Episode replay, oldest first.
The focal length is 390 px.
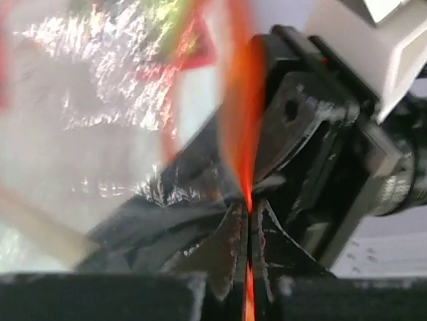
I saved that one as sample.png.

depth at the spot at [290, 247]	9.4 centimeters.
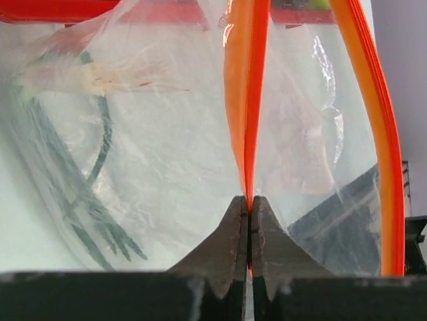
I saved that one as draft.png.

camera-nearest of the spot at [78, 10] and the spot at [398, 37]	The spot at [78, 10].
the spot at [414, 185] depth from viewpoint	80.9 centimeters.
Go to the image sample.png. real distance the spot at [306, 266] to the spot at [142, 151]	31.3 centimeters.
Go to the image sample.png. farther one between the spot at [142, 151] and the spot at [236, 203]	The spot at [142, 151].
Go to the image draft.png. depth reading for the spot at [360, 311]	3.1 centimeters.
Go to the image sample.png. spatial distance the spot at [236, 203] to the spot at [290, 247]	4.1 centimeters.
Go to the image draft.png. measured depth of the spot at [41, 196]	31.6 centimeters.
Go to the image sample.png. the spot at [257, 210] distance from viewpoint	12.7 centimeters.
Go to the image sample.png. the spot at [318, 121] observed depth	12.4 centimeters.
